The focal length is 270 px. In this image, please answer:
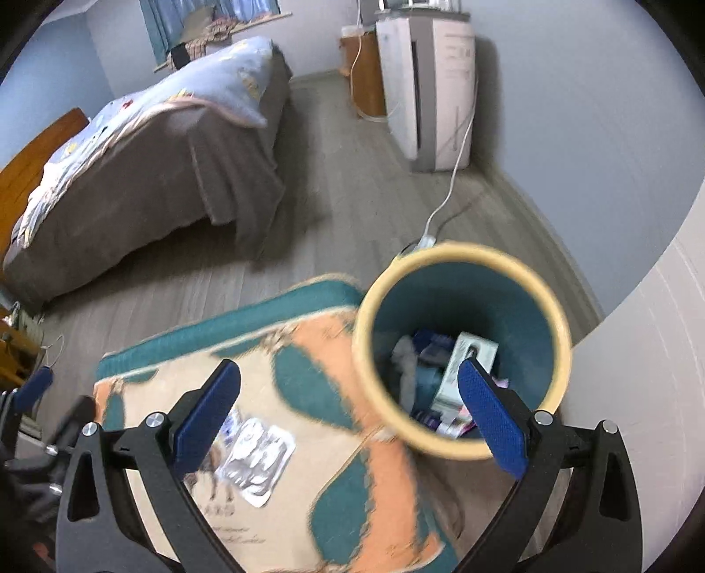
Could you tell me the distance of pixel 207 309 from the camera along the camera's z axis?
684 mm

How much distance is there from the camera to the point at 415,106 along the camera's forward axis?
0.699 meters

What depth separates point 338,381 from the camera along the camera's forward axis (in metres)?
0.288

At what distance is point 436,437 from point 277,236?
0.726 meters

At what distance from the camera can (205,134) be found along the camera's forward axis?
49.9 centimetres

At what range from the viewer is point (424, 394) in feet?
1.349

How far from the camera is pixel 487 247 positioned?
659 mm

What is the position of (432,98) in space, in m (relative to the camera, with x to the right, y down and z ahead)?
(0.263, -0.592, 0.667)

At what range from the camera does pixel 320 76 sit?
7.467ft

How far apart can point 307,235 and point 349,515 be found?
708 mm

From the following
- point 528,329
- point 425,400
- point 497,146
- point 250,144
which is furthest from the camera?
point 497,146

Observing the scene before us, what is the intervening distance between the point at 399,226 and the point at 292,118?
1.282 m

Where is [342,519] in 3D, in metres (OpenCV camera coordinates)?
(-0.007, 0.231, 0.198)

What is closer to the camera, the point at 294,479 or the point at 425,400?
the point at 294,479

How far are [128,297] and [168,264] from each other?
0.225 meters

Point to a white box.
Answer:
(453, 378)

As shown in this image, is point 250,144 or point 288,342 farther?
point 250,144

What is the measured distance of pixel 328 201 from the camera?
0.864 m
